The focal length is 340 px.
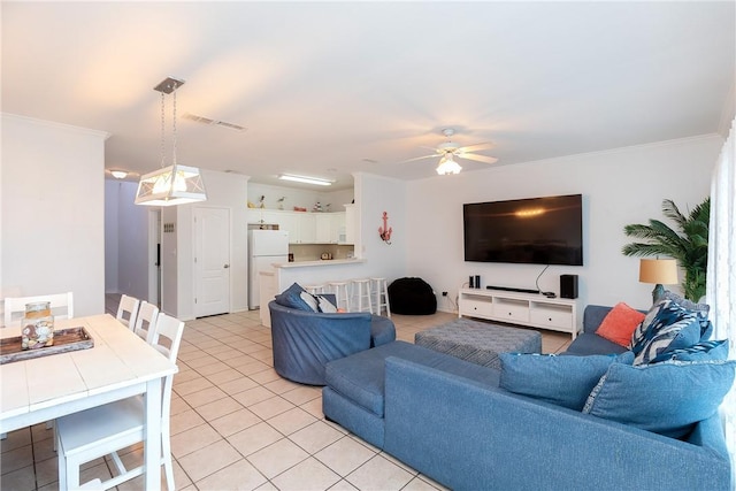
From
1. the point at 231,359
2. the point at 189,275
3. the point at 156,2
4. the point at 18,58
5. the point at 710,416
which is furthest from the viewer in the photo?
the point at 189,275

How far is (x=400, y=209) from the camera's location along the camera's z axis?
6.89m

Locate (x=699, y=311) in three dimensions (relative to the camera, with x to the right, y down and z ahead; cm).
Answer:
(214, 42, 222)

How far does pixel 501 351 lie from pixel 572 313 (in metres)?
2.39

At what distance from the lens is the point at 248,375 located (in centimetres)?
343

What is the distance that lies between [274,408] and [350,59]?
267 centimetres

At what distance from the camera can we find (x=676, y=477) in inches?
46.0

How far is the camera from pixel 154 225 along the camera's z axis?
6754 mm

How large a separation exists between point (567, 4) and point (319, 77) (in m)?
1.59

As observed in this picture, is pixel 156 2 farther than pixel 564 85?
No

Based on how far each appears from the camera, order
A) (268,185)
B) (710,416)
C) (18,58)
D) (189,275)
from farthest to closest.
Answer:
(268,185), (189,275), (18,58), (710,416)

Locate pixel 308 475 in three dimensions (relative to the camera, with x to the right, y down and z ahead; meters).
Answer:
(-0.34, 1.33, 1.99)

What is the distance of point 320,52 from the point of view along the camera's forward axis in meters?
2.21

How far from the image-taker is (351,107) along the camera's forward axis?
3.10 m

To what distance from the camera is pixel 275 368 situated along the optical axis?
3422 mm

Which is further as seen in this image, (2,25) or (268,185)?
(268,185)

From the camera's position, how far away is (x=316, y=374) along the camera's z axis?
10.2ft

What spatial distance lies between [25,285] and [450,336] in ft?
13.6

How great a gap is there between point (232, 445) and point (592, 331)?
3387mm

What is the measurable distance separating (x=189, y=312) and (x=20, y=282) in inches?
103

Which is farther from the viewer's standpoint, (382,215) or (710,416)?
(382,215)

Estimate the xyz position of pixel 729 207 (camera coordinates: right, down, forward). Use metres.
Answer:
(2.05, -0.22, 1.95)

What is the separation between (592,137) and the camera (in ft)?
13.4
